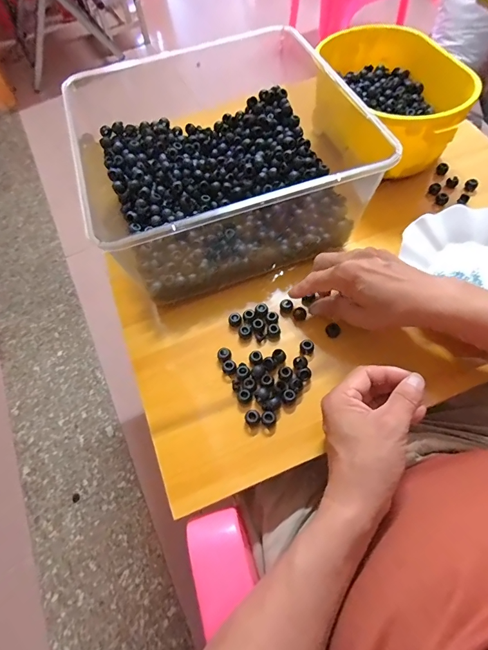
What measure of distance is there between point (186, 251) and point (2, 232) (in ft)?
3.622

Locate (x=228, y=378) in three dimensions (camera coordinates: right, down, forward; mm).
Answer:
(-16, 58, 397)

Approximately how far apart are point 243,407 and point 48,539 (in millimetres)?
686

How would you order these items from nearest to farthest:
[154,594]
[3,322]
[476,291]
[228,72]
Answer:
[476,291], [154,594], [3,322], [228,72]

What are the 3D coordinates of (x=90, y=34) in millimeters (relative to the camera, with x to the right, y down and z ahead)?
(-729, -1381, 1742)

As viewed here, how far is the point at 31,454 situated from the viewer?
0.872 meters

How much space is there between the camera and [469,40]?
1.338 m

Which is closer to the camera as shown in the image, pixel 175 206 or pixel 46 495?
pixel 175 206

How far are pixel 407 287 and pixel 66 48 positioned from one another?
2.077 meters

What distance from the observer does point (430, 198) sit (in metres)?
0.513

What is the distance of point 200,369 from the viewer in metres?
0.400

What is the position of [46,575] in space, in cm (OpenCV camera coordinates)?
(-39.9, 50.6, 74.2)

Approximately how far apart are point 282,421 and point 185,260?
0.210m

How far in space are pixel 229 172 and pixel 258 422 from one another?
0.326 metres

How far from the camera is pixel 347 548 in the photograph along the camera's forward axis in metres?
0.259

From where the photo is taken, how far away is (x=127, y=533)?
0.768m

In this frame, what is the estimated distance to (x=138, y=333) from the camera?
1.397ft

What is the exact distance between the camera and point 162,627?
0.692 metres

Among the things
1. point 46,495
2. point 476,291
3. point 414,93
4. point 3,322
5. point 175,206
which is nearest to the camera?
point 476,291

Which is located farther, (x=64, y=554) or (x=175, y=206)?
(x=64, y=554)

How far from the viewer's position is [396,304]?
346 mm

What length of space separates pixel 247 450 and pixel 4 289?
106.0cm

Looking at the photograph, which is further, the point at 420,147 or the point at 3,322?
the point at 3,322
